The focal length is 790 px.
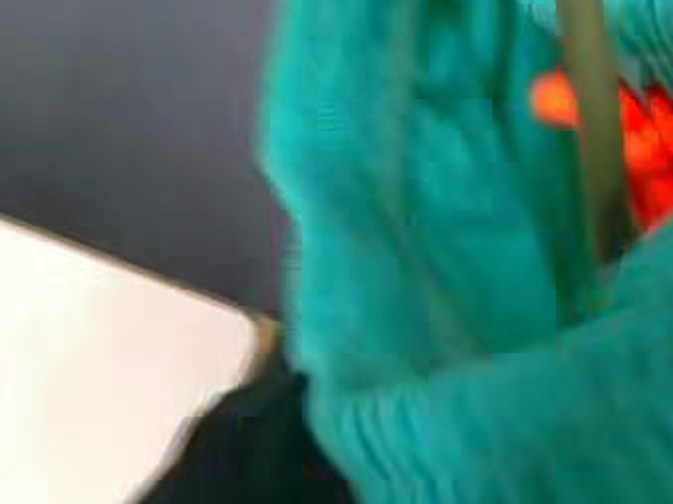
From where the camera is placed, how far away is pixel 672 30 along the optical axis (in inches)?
3.41

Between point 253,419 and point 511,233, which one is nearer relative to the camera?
point 253,419

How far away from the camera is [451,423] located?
61 mm

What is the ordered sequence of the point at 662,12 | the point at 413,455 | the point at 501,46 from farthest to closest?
1. the point at 501,46
2. the point at 662,12
3. the point at 413,455

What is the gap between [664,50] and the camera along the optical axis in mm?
87

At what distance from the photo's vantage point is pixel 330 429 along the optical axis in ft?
0.231

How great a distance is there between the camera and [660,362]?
5.8 centimetres

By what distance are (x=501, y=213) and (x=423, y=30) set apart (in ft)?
0.099

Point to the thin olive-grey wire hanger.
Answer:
[580, 66]

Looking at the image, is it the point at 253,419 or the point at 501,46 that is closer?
the point at 253,419

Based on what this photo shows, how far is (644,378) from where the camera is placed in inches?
2.28

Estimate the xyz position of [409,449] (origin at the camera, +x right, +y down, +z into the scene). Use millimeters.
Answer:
(6, 16, 63)

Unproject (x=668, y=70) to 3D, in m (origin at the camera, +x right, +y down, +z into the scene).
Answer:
(0.038, -0.021, 0.088)

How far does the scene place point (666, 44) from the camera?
0.087 meters

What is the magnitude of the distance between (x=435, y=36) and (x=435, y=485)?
79 millimetres

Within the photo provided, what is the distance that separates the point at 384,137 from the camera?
4.34 inches

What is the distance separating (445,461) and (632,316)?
1.9 cm
